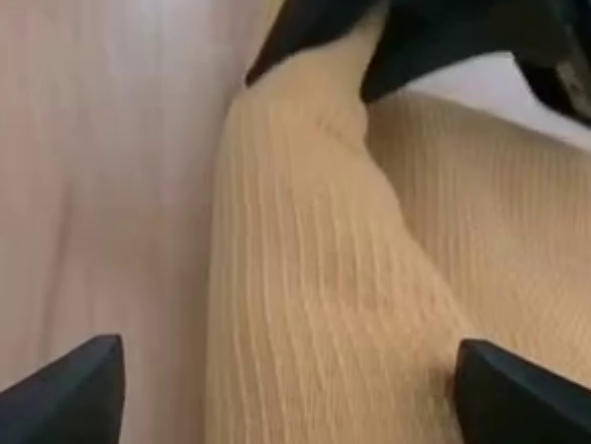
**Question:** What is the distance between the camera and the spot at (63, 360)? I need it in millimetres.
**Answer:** It's 89 mm away.

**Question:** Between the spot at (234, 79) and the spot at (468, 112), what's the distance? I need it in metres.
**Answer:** roughly 0.079 m

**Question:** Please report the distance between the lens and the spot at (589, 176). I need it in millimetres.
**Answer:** The spot at (589, 176) sits about 239 mm away.

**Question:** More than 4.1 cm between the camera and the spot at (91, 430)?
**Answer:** Yep.

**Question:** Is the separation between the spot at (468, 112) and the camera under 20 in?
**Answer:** Yep.

